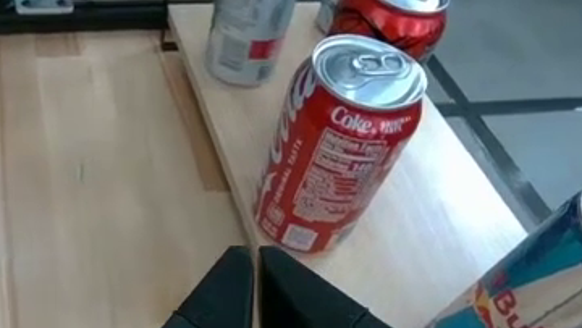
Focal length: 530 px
* **the point at (566,206) camera depth:** 23.1 centimetres
* **the point at (54,109) depth beyond the point at (307,110):** 15.5 centimetres
* **which nearer the Coca-Cola can at (333,139) vs the point at (521,194):** the Coca-Cola can at (333,139)
* **camera range to the point at (138,286):** 33.0 centimetres
* **depth at the point at (553,81):** 231.1 centimetres
* **distance from camera to the point at (484,84):** 216.6 centimetres
